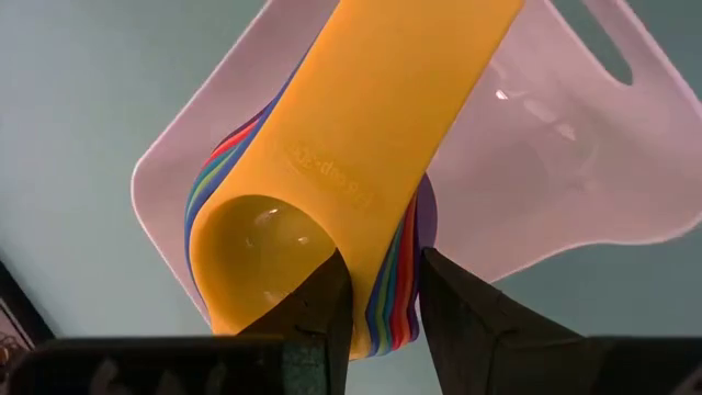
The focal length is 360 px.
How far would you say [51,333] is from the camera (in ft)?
1.242

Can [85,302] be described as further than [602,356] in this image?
Yes

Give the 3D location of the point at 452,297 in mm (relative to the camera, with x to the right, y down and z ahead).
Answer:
(21, 21, 76)

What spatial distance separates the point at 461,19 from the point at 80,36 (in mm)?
325

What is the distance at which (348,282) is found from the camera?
0.082m

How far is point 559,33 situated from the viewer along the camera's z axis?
13.4 cm

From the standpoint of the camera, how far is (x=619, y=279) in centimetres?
16.9

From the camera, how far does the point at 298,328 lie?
0.196 ft

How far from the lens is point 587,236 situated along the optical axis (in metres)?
0.146

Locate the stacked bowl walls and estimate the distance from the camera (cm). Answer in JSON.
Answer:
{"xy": [397, 291], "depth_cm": 9.4}

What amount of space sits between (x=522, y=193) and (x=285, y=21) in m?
0.135

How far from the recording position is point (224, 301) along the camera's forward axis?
101 millimetres

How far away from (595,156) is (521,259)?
0.057 metres

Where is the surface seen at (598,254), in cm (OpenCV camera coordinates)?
(11.8, 2.6, 17.0)

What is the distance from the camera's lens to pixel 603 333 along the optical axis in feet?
0.579

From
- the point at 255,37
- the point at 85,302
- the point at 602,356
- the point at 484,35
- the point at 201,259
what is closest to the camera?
the point at 602,356

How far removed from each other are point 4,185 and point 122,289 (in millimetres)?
175

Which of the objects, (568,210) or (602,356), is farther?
(568,210)
